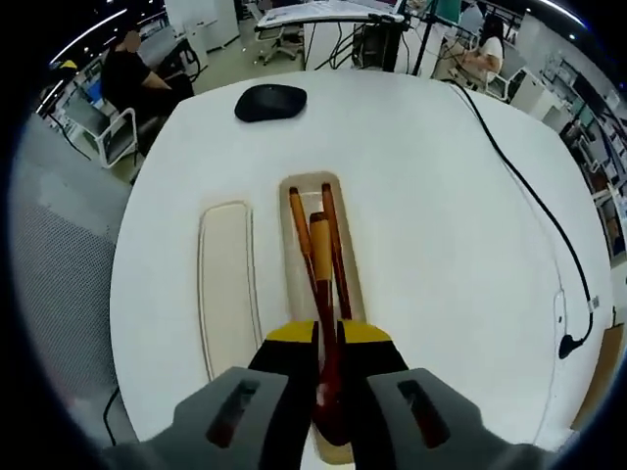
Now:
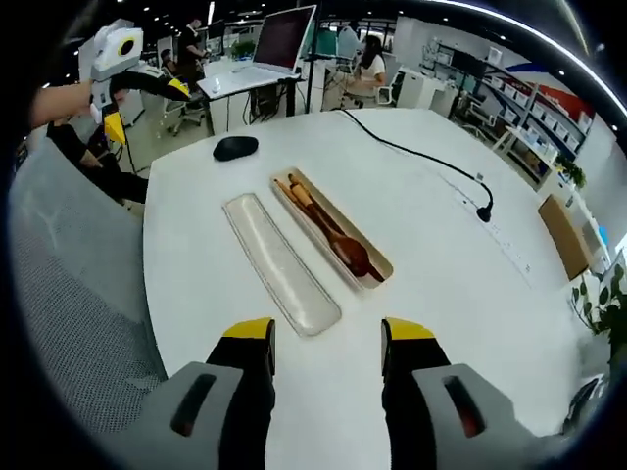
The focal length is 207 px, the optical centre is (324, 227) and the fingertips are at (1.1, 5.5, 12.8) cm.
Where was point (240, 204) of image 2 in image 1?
[223, 214]
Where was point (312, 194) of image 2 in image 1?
[341, 247]
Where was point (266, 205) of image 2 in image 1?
[258, 230]
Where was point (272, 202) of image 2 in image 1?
[270, 228]
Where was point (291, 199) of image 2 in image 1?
[299, 243]
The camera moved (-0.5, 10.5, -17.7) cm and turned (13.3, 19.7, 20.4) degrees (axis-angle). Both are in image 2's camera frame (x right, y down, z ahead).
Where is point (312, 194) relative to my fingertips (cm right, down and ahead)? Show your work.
Match in image 1: (341, 247)
Lens distortion: small
With the camera's turn undone = (341, 247) rotated by (-13.3, -19.7, -20.4) degrees = (284, 303)
Parallax in y = 303 − 194 = 109 px
Pixels from centre = 303 − 227 = 76 px
Depth = (focal length × move down − pixels from centre × move ahead) ÷ parallax = (207 × 10.5 − 76 × (-17.7)) ÷ 109 = (2173.5 − (-1345.2)) ÷ 109 = 3518.7 ÷ 109 = 32.3 cm
Right of the camera ≈ -2.0 cm
Down from the camera ≈ -5.3 cm
From the fingertips = (right, down, depth) − fingertips = (-2.0, -5.3, 32.3) − (1.1, 5.5, 12.8) = (-3.1, -10.8, 19.5) cm
Between the fingers? no
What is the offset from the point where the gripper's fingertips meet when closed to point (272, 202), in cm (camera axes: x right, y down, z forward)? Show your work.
Match in image 1: (270, 228)
Lens distortion: small
With the camera's turn undone = (270, 228) rotated by (-13.3, -19.7, -20.4) degrees = (194, 319)
Parallax in y = 319 − 202 = 117 px
Pixels from centre = 319 − 227 = 92 px
Depth = (focal length × move down − pixels from centre × move ahead) ÷ parallax = (207 × 10.5 − 92 × (-17.7)) ÷ 117 = (2173.5 − (-1628.4)) ÷ 117 = 3801.9 ÷ 117 = 32.5 cm
Right of the camera ≈ -8.4 cm
Down from the camera ≈ -4.2 cm
From the fingertips = (right, down, depth) − fingertips = (-8.4, -4.2, 32.5) − (1.1, 5.5, 12.8) = (-9.5, -9.7, 19.7) cm
Between the fingers? no
